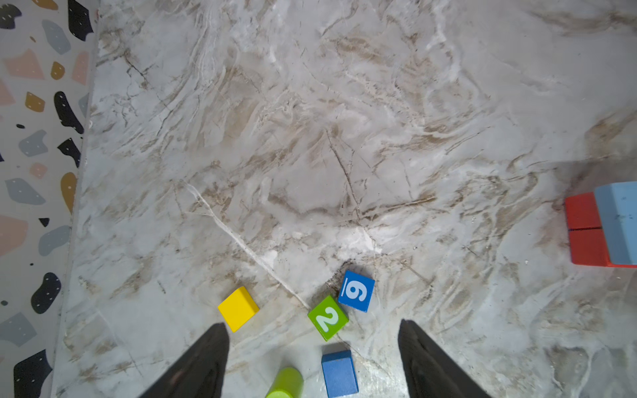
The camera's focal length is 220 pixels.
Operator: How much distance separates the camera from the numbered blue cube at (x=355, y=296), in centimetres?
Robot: 22.0 centimetres
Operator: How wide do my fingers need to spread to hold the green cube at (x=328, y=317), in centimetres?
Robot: 2.9 centimetres
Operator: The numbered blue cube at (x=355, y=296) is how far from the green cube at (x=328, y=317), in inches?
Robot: 1.3 inches
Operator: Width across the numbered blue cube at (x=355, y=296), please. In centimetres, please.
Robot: 2.9 centimetres
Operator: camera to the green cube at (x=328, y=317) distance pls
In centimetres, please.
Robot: 22.0 centimetres
